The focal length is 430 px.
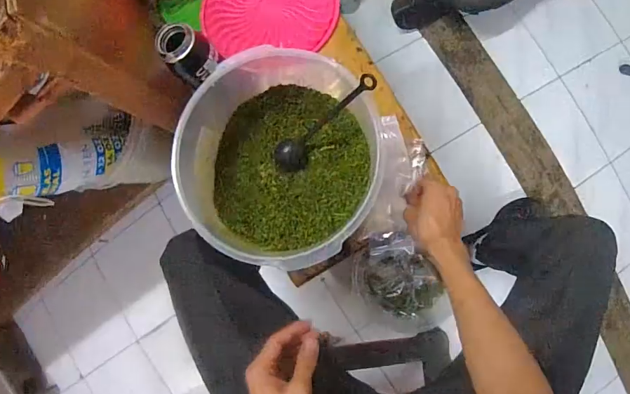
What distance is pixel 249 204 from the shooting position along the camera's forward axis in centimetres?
58.3

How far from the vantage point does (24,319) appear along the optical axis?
3.957 ft

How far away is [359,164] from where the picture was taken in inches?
22.10

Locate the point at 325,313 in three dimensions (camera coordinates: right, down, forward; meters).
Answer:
(0.026, 0.325, 1.183)

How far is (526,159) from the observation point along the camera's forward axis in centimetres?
109.3

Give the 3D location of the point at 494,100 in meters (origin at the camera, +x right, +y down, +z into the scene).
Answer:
(0.494, -0.277, 1.118)

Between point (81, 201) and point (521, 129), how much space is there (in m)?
1.299

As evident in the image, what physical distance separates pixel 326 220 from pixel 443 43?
0.839 meters

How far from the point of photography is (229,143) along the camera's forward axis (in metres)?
0.620

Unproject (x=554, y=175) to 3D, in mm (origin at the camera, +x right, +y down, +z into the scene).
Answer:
(672, -70, 1093)

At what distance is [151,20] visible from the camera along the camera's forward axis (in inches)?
30.07

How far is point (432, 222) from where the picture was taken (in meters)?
0.571

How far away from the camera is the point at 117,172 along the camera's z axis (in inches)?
32.31

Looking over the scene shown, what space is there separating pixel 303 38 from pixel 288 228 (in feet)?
1.122

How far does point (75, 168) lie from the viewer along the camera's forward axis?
764 mm
